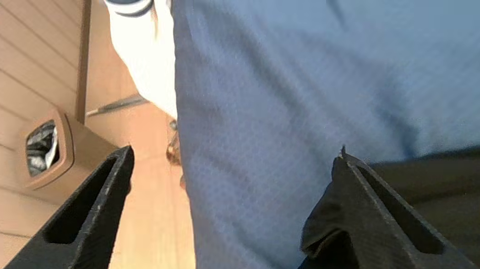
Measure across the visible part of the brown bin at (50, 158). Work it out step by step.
Physical size ≈ 26.4 cm
Endpoints: (23, 186), (84, 125)
Size in pixels = √((84 − 23)² + (186 − 125)²) = 86 px
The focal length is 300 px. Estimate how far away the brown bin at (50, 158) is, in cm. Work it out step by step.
Distance = focal length × physical size ÷ size in pixels = 300 × 26.4 ÷ 86 = 92.1 cm
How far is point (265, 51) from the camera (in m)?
0.303
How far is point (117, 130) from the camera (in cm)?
127.2
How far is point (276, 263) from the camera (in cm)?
24.2
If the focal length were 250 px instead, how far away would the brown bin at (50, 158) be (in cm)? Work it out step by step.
Distance = focal length × physical size ÷ size in pixels = 250 × 26.4 ÷ 86 = 76.7 cm
